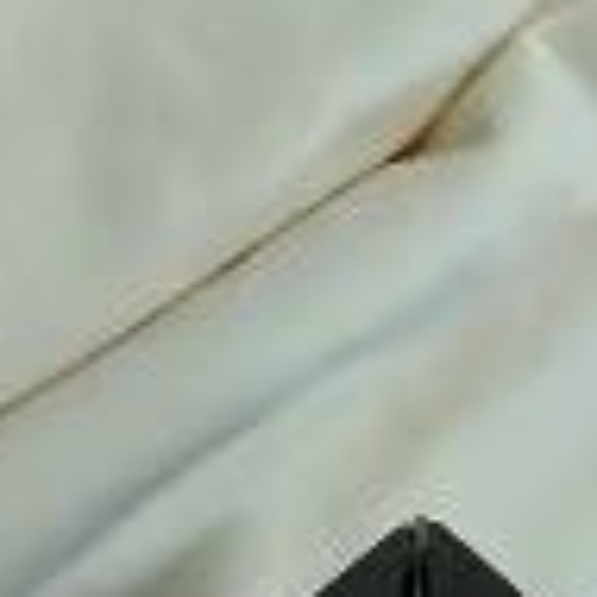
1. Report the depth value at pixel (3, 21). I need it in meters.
About 0.20 m from the camera.
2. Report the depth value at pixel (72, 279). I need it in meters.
About 0.21 m from the camera.
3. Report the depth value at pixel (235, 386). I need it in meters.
About 0.22 m from the camera.
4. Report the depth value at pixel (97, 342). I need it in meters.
About 0.21 m from the camera.
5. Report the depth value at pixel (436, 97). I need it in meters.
About 0.24 m from the camera.
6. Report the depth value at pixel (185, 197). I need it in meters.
About 0.21 m from the camera.
